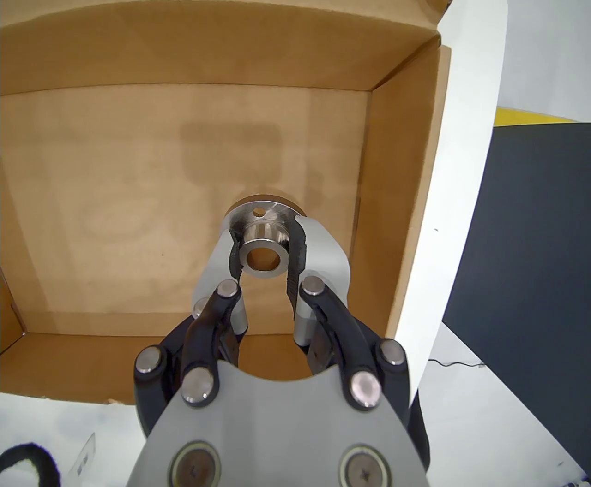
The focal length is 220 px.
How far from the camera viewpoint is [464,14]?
134 millimetres

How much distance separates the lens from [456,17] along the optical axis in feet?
0.445

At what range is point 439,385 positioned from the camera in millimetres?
1371

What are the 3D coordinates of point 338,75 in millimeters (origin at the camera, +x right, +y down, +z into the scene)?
(33, -96, 130)

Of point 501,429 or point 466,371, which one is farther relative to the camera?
point 501,429

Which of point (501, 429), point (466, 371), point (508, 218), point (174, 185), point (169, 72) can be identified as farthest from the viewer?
point (501, 429)

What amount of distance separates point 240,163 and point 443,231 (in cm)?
18.3

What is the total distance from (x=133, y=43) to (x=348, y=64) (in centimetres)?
11.0

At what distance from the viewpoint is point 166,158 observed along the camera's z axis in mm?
155

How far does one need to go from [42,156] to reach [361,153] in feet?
0.741

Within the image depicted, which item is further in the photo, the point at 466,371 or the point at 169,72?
the point at 466,371

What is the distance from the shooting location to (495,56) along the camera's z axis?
14.6 cm

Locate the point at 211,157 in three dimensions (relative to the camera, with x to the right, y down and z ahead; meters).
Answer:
(-0.051, -0.055, 0.157)

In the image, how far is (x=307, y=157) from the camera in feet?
0.524

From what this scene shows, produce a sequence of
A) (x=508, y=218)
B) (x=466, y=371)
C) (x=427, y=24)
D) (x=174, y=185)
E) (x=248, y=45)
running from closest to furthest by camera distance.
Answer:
(x=427, y=24) → (x=248, y=45) → (x=174, y=185) → (x=508, y=218) → (x=466, y=371)

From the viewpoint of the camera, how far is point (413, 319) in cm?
21.9

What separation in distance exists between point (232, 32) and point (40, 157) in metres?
0.161

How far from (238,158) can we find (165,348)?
12.5cm

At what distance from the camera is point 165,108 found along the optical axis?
145 mm

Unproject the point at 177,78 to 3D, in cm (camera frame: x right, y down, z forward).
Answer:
(-6.5, -9.8, 13.5)

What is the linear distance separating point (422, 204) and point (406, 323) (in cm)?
16.4

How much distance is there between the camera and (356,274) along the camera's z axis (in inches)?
6.94

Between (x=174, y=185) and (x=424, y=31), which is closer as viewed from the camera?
(x=424, y=31)
